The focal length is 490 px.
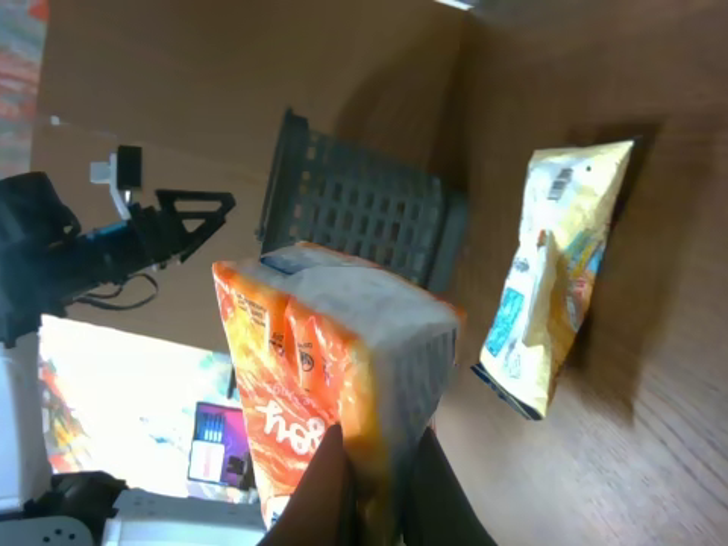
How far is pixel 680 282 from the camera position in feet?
0.988

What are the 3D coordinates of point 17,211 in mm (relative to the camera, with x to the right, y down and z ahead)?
(-336, -60, 483)

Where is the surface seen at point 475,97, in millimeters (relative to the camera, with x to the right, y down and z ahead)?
(182, -286, 795)

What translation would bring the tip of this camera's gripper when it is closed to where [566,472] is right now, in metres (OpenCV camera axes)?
(0.151, 0.117, 0.273)

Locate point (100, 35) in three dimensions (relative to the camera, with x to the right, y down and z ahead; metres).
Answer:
(-0.489, -0.441, 0.919)

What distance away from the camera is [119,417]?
2506 mm

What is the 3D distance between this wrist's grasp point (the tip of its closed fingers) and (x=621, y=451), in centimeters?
29.0

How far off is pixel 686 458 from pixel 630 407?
0.171 feet

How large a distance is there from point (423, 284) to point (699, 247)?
46.5cm

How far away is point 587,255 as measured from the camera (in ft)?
1.185

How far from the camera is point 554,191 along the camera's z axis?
36.8 centimetres

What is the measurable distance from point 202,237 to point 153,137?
22.10 inches

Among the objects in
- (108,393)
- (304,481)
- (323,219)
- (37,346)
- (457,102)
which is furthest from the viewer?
(108,393)

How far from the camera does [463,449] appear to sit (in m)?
0.553

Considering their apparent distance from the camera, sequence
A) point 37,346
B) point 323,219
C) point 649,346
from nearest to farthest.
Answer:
1. point 649,346
2. point 37,346
3. point 323,219

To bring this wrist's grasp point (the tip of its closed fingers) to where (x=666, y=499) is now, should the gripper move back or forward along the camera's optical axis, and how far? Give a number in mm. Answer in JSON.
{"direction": "forward", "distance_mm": 180}

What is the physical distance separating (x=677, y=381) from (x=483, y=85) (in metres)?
0.607

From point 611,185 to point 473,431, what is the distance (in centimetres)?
31.0

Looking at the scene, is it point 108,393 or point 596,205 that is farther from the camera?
point 108,393

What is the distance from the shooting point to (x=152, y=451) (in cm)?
256.6

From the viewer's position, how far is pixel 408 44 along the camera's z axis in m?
1.003

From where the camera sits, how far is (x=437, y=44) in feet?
3.318

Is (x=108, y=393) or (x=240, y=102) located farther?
(x=108, y=393)

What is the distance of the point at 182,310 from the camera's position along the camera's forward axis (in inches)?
37.83

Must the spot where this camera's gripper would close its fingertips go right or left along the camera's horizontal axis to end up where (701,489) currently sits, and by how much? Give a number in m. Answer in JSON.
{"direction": "right", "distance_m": 0.178}

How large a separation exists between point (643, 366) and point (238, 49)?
36.11 inches

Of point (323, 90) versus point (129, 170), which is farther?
point (323, 90)
